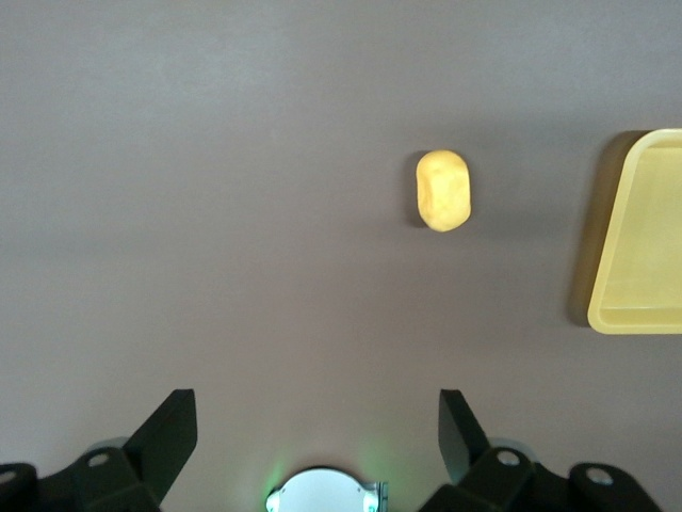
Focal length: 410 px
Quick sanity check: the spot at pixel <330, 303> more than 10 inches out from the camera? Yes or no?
yes
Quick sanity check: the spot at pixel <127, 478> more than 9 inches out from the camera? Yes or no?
no
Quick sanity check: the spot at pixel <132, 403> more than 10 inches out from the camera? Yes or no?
yes
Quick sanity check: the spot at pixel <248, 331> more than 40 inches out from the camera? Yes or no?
no
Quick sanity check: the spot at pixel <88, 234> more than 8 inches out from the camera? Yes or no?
yes
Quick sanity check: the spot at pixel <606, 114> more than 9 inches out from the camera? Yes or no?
yes
